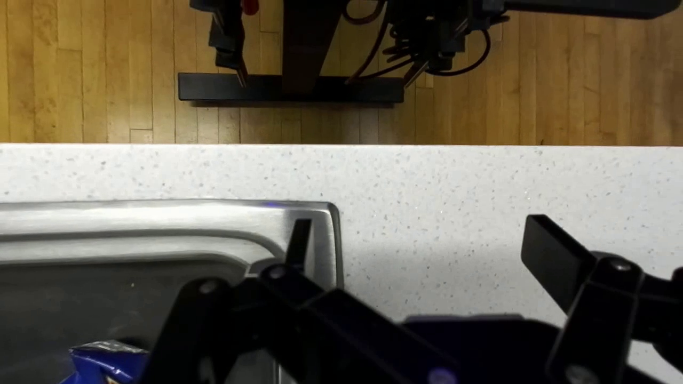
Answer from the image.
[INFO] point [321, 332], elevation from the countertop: 0.202 meters.
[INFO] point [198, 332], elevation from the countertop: 0.196 meters.
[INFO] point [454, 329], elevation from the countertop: 0.205 meters.
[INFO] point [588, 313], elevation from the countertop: 0.214 meters.
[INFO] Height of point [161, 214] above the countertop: 0.000 meters.
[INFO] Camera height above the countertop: 0.289 meters.
